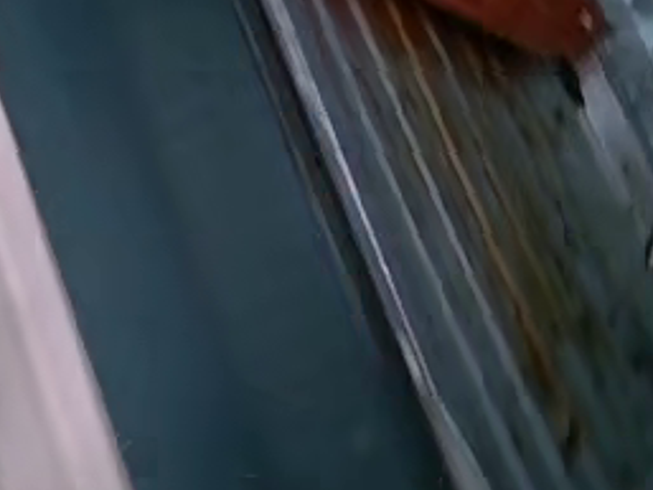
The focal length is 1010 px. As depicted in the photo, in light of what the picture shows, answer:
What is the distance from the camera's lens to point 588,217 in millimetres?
259

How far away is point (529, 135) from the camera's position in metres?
0.255

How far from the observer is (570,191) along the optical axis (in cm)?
25.9

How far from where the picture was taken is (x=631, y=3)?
0.288 metres
